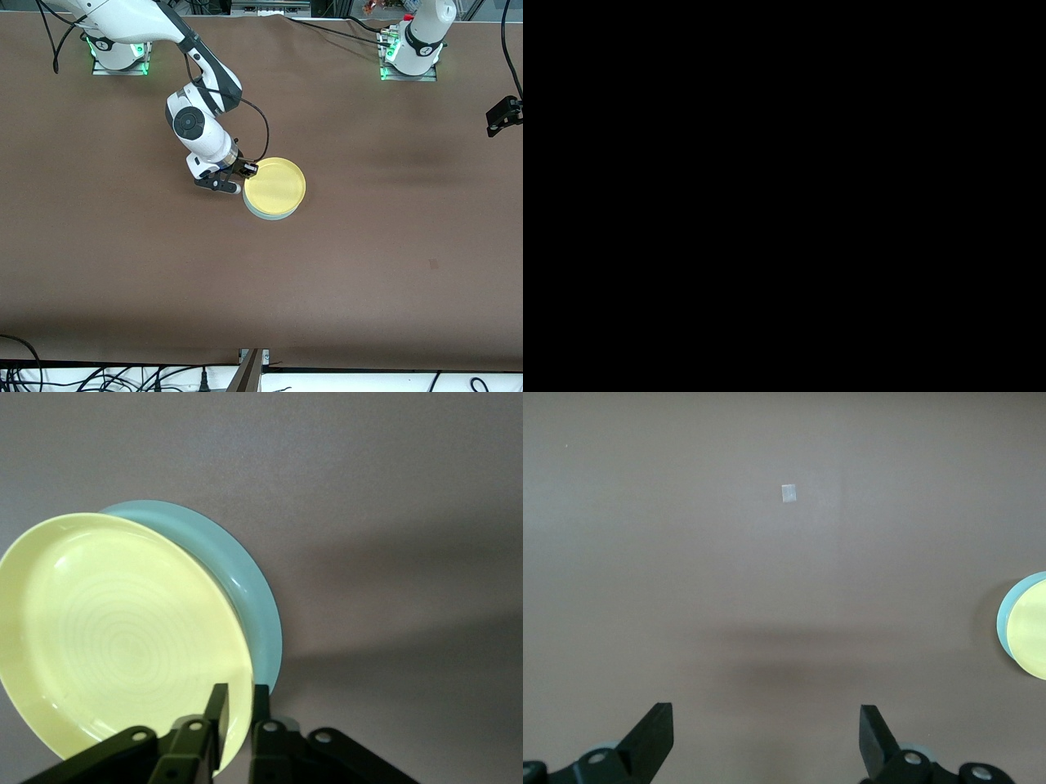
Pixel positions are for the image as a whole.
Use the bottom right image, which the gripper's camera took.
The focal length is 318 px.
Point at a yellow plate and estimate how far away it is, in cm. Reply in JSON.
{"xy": [1034, 636], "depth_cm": 54.0}
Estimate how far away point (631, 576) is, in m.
0.60
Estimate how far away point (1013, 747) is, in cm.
59.3
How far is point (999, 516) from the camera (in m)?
0.55
